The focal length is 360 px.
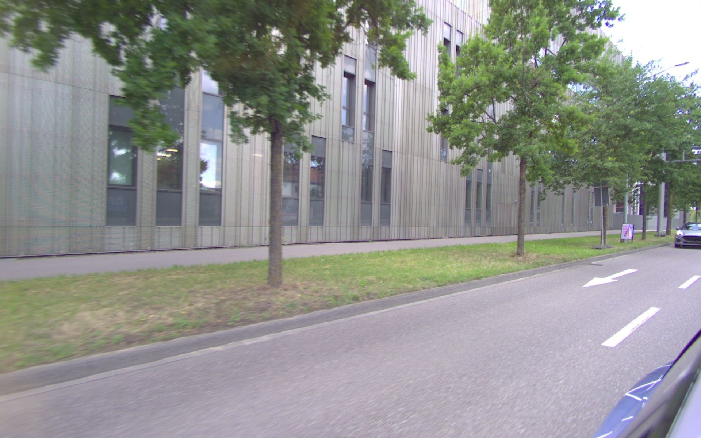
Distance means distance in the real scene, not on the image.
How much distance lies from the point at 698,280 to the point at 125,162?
52.5 feet

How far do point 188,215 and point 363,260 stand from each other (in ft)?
19.5

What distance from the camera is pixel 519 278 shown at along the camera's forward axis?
361 inches

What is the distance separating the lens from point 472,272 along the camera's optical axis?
28.6ft

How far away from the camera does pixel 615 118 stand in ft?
55.8

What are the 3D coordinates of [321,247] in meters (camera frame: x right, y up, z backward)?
(-0.92, -1.19, -13.88)

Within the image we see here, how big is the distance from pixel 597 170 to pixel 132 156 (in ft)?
65.0

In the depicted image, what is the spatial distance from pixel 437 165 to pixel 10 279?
18523 millimetres

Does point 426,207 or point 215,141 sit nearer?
point 215,141

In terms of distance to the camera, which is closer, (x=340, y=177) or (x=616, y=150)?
(x=340, y=177)

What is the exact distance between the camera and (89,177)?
1013 cm

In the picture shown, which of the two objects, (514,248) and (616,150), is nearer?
(514,248)

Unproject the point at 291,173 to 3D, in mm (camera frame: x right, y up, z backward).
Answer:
(-2236, 1654, -15042)

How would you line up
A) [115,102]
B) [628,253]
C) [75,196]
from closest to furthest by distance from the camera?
[115,102] → [75,196] → [628,253]

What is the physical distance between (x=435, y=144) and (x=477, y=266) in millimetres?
11756

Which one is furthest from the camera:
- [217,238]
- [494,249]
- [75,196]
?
[494,249]

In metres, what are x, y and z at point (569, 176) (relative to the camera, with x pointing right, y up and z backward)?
(11.04, 1.85, -17.93)

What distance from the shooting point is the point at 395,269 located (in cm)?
906

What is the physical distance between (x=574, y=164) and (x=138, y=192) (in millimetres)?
22078

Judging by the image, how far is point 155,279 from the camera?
279 inches

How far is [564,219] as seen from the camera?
33.5 metres

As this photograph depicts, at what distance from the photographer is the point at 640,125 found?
636 inches

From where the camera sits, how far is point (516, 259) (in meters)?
11.7
